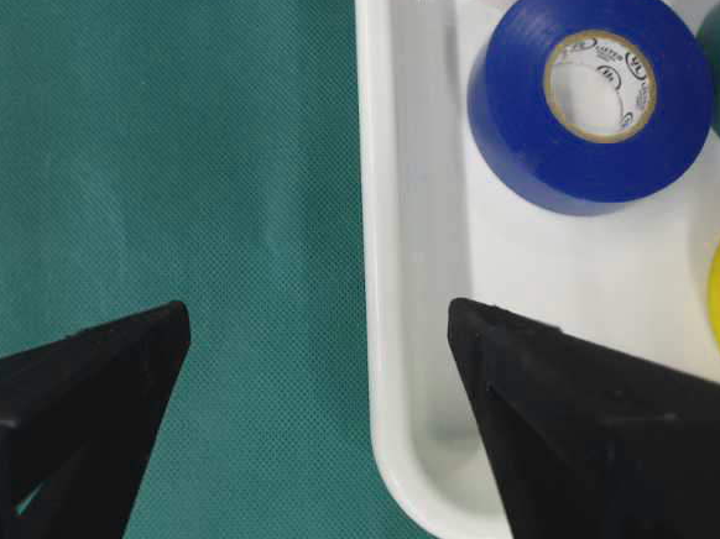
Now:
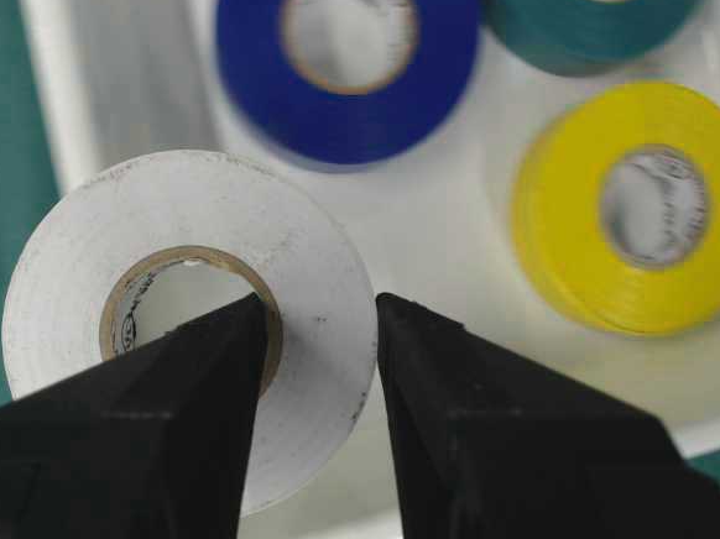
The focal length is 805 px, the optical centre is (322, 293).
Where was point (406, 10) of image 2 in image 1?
[644, 82]
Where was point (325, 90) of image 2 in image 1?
[574, 134]
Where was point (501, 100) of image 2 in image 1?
[713, 181]
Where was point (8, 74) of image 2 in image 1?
[295, 79]
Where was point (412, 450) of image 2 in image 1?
on the gripper
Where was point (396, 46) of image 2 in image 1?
[630, 113]
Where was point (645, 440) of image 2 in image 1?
on the gripper
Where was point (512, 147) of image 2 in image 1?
[718, 224]
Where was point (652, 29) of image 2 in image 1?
out of view
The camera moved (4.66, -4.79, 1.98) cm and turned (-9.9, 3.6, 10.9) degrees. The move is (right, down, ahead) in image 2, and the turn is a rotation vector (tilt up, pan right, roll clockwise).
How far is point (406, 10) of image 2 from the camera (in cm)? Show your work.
Same point in image 1: (644, 82)
Lens distortion: small
Corrected for the turn = (644, 82) rotated by (9.9, -3.6, -10.9) degrees = (546, -125)
Disparity in x = 546 − 406 = 140 px
Pixels from centre = 546 − 322 = 224 px
Depth = (focal length × move right − pixels from centre × move ahead) / disparity = (805 × 4.66 − 224 × 1.98) / 140 = (3751.3 − 443.52) / 140 = 3307.78 / 140 = 23.6 cm
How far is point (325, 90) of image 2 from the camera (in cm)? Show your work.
Same point in image 1: (574, 134)
Lens distortion: small
Corrected for the turn = (574, 134) rotated by (9.9, -3.6, -10.9) degrees = (483, -55)
Disparity in x = 483 − 325 = 158 px
Pixels from centre = 483 − 322 = 161 px
Depth = (focal length × move right − pixels from centre × move ahead) / disparity = (805 × 4.66 − 161 × 1.98) / 158 = (3751.3 − 318.78) / 158 = 3432.52 / 158 = 21.7 cm
